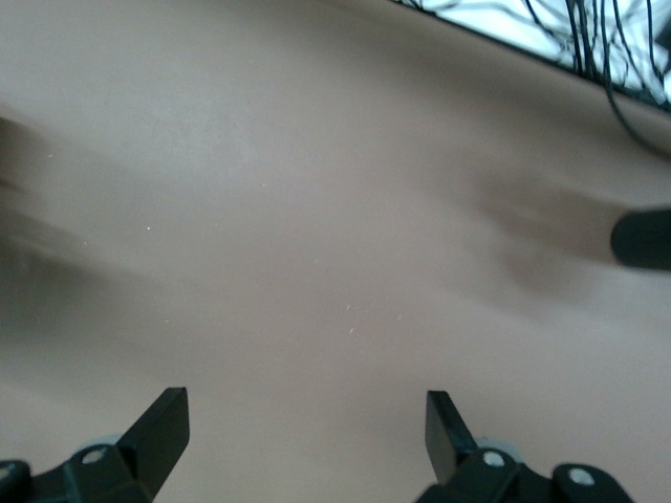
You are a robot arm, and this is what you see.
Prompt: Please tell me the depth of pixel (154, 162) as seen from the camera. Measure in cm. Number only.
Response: 62.1

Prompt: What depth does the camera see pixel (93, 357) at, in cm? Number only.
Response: 63.5

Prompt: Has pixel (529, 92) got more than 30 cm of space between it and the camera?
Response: Yep.

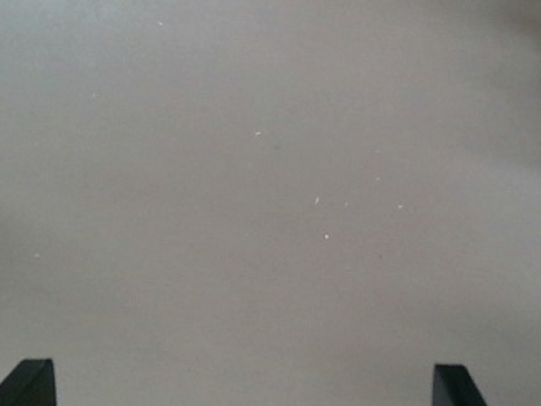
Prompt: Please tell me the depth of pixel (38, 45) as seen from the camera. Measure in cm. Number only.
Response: 61.9

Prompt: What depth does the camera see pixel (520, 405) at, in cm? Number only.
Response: 65.0

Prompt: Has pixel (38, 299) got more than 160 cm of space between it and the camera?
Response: Nope.

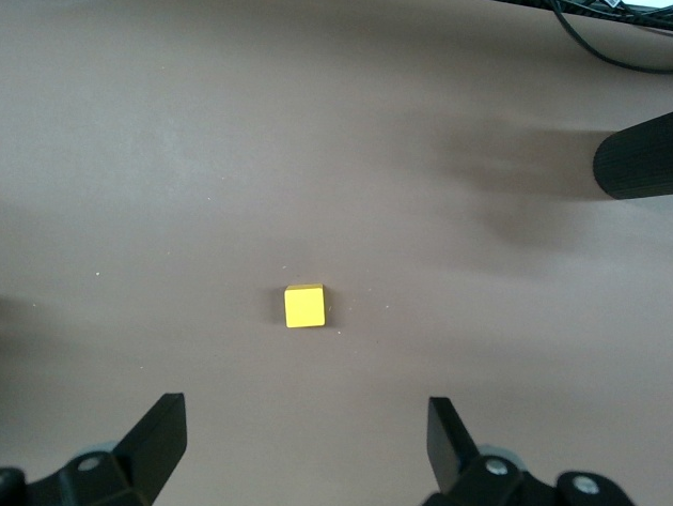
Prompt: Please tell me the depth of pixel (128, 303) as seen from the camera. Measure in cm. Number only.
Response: 58.4

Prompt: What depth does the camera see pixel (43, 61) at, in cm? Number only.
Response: 56.4

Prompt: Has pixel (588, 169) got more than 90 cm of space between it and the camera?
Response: Nope.

